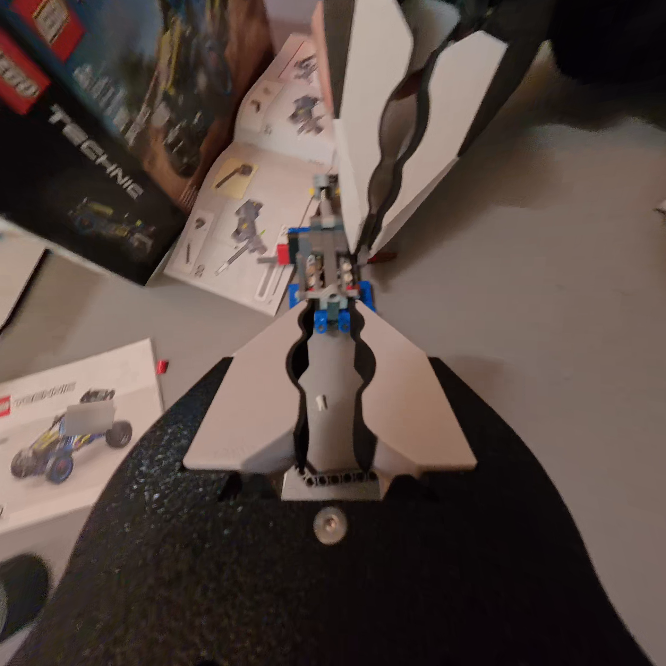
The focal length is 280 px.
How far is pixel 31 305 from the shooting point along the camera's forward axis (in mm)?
235

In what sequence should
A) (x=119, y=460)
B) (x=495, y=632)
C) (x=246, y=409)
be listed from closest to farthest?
(x=495, y=632)
(x=246, y=409)
(x=119, y=460)

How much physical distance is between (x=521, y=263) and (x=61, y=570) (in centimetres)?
38.3

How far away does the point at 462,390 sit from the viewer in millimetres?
84

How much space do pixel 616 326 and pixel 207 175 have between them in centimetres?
32.6

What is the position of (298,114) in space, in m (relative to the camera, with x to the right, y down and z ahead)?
(-0.029, -0.186, 0.238)

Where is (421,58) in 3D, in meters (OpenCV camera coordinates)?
(0.043, -0.134, 0.136)

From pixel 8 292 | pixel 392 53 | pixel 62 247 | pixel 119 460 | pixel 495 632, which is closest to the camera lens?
pixel 495 632

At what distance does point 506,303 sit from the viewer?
0.198 m

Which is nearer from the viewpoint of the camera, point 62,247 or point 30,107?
point 30,107

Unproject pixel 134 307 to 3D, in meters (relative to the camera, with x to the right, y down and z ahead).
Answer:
(-0.161, -0.021, 0.226)

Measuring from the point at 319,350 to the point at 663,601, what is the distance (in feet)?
0.788

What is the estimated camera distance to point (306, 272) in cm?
17.9

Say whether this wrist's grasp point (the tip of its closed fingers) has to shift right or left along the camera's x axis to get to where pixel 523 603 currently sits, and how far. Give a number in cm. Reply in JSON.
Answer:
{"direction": "right", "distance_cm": 2.8}

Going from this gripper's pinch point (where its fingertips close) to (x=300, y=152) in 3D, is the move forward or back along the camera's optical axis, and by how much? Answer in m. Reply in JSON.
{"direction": "forward", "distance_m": 0.085}

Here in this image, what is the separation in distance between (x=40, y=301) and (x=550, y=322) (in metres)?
0.398

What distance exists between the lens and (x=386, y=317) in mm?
205

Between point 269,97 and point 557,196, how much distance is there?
0.250 meters

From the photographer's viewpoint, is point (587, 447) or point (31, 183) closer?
point (31, 183)

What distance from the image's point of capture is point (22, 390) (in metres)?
0.214

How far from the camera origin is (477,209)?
215mm

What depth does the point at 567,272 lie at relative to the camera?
0.198 meters

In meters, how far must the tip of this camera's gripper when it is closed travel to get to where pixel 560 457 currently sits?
0.170

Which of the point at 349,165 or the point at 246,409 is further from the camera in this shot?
the point at 349,165

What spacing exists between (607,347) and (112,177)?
1.081ft

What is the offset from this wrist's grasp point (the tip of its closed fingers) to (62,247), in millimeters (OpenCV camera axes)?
(-153, -34, 6)

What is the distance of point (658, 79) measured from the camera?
219 millimetres
